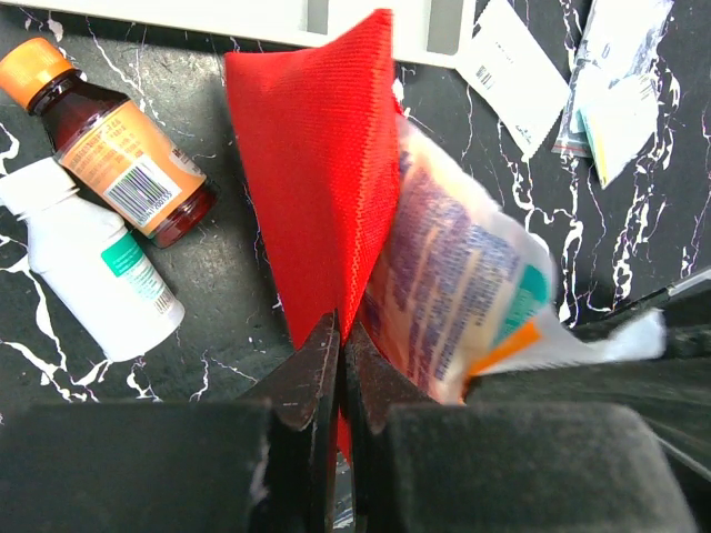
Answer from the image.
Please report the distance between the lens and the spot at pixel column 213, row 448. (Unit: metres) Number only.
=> 0.032
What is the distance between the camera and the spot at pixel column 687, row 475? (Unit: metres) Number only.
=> 0.108
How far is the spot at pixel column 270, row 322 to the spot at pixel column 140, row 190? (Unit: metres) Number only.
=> 0.123
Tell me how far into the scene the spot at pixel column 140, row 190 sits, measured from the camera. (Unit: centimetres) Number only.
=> 19.7
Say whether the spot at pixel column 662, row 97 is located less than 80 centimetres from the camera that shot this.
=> yes
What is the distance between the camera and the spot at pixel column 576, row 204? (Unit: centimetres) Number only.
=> 36.5
